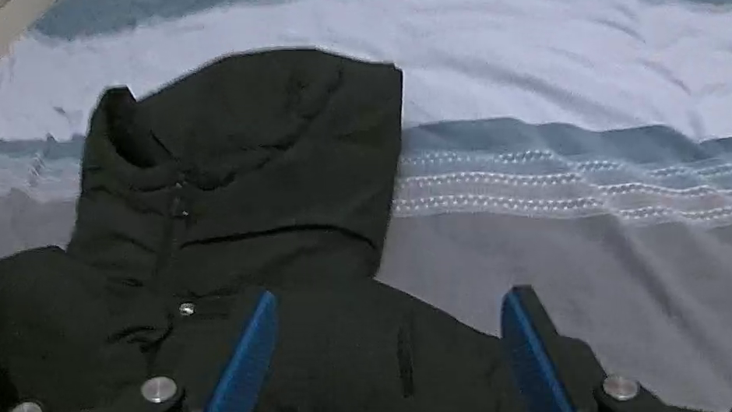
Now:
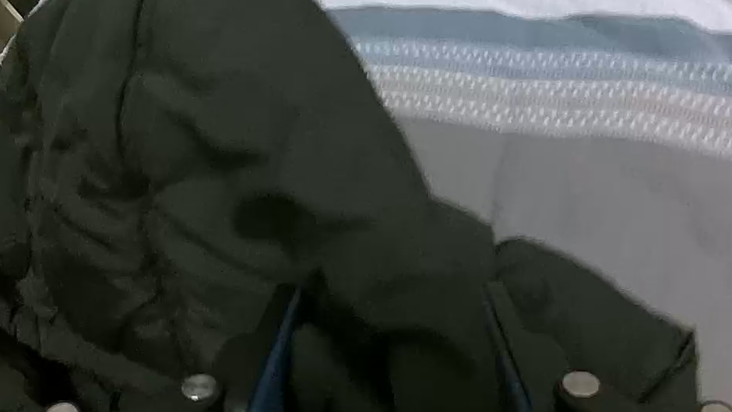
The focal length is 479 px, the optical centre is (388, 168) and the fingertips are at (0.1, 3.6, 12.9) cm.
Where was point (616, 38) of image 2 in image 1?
[453, 140]
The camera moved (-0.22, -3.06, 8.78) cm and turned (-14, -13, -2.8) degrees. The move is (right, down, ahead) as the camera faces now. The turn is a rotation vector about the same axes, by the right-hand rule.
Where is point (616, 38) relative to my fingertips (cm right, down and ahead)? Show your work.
In image 1: (453, 140)
Lens distortion: too large to triangulate
Depth: about 29.4 cm
Right of the camera: about 15.7 cm
Down from the camera: about -8.9 cm
Offset = (right, down, depth) - fingertips = (15.7, -8.9, 29.4) - (0.1, 3.6, 12.9) = (15.6, -12.5, 16.5) cm
Would closing now pinch that exact spot? no
